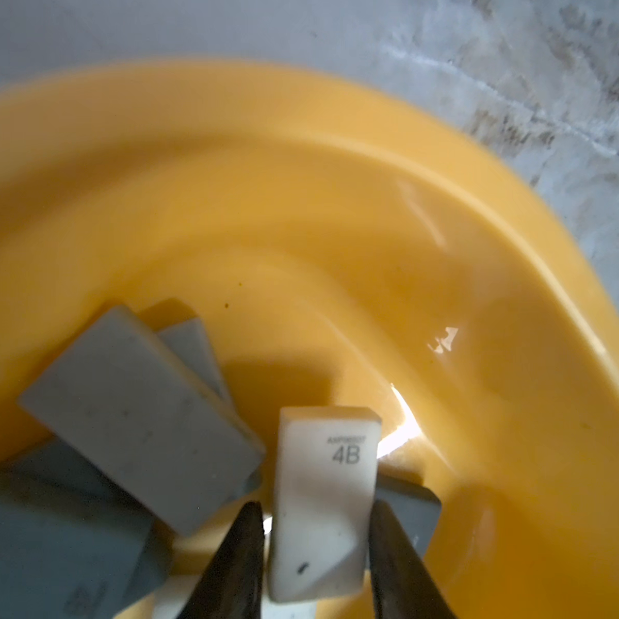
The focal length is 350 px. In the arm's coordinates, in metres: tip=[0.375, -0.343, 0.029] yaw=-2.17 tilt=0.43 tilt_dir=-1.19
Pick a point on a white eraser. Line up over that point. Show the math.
White eraser: pixel (324, 483)
Where the gripper would land: (318, 518)
Error right in the image: about -0.002 m
Error up in the image: about 0.016 m
Image right, in the arm's axes = (cos(yaw), sin(yaw)) = (cos(-2.17), sin(-2.17)) = (-0.564, -0.826)
Image up, in the arm's axes = (-sin(yaw), cos(yaw)) = (0.826, -0.564)
Move = error right * image right + error up * image up = -0.002 * (-0.564, -0.826) + 0.016 * (0.826, -0.564) = (0.014, -0.007) m
New position = tip + move = (0.375, -0.343) + (0.014, -0.007) = (0.389, -0.350) m
Distance to move = sqrt(0.014^2 + (-0.007)^2) = 0.016 m
Lined up before the move (within 0.02 m)? 0.016 < 0.02, so yes
